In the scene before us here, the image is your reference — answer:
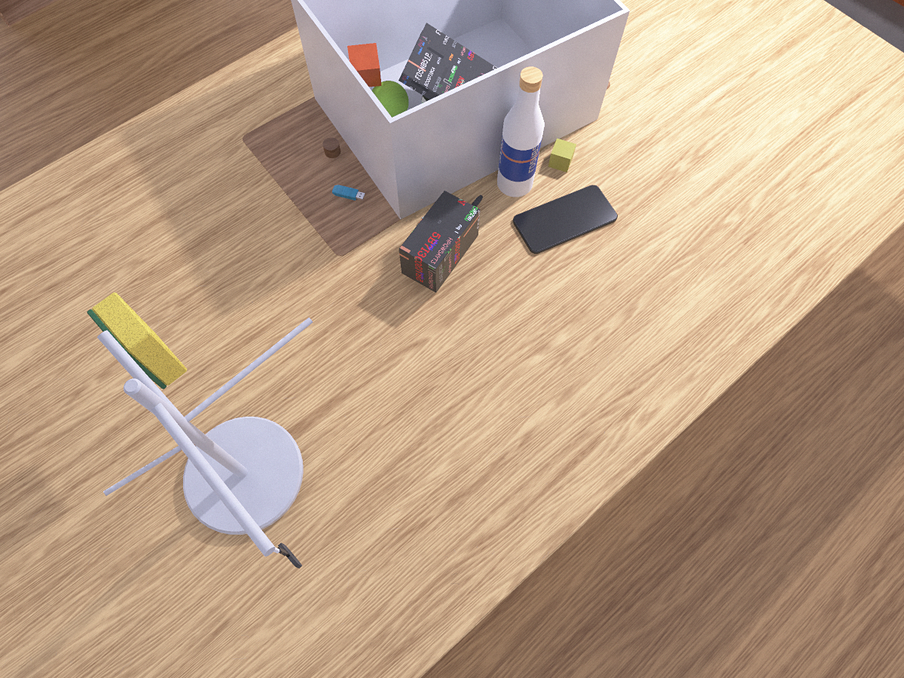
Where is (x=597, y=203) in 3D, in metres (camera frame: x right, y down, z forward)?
(0.236, -0.222, 1.068)

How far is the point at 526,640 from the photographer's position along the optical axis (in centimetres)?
142.1

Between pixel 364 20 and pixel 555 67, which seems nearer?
pixel 555 67

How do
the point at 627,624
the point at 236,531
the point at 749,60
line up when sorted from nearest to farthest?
the point at 236,531, the point at 749,60, the point at 627,624

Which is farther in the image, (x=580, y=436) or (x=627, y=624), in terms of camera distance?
(x=627, y=624)

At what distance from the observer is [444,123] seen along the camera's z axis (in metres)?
0.923

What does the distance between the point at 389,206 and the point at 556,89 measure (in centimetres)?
31.7

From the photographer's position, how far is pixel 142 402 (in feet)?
1.920

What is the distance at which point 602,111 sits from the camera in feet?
3.800

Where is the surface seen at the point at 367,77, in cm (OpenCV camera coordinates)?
(-13.7, -42.2, 105.6)

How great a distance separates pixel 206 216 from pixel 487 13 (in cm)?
63.6

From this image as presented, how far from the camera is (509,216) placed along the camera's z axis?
1.065m

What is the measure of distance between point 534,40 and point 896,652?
1484mm

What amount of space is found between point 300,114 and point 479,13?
1.250 feet

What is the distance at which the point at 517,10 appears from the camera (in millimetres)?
1186

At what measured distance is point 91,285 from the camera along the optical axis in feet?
3.300

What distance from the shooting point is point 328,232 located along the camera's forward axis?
41.25 inches
